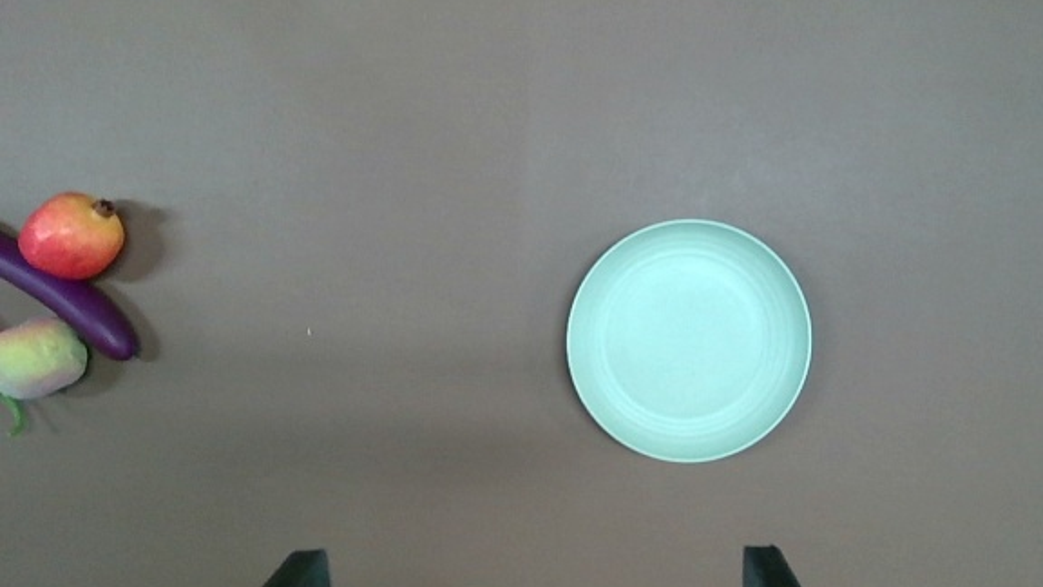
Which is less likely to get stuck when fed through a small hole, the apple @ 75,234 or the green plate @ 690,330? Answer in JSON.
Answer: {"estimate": "the apple"}
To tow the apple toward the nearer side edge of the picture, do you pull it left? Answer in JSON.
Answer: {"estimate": "yes"}
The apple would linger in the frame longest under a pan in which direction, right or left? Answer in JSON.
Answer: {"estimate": "left"}
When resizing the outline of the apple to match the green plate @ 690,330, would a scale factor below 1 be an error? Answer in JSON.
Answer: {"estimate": "yes"}
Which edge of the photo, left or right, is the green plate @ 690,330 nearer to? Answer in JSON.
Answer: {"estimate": "right"}
